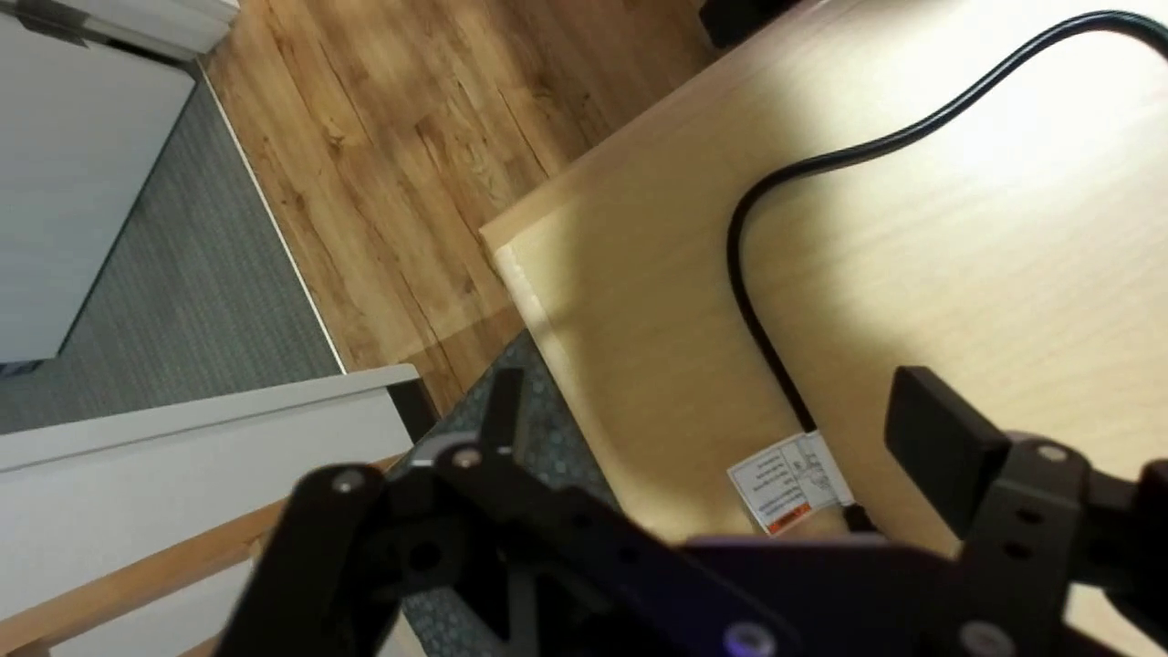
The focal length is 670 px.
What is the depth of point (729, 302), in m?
0.412
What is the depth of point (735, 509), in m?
0.417
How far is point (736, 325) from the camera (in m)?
0.411
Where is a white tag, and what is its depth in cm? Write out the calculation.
Position in the image: (788, 480)
Opposite edges: (747, 506), (834, 462)
Apparent size = √((834 − 747)² + (506 − 462)²) = 97 px
Real size ≈ 5.9 cm
Distance = focal length × real size ÷ apparent size = 670 × 5.9 ÷ 97 = 40.8 cm
